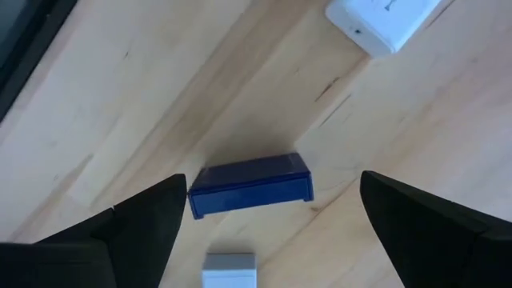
<question>Going straight, would the gripper go more than 0.02 m wide of the dark blue block at (264, 181)?
Options: Yes | No</question>
<answer>No</answer>
<question>Moving the dark blue block at (264, 181) toward the white block at (379, 22): is that a move to the left or to the right in this view?
Options: left | right</question>
<answer>right</answer>
<question>If the gripper has to get away from the white block at (379, 22), which way should it move vertically in the image, down or up?
Options: down | up</question>
<answer>down</answer>
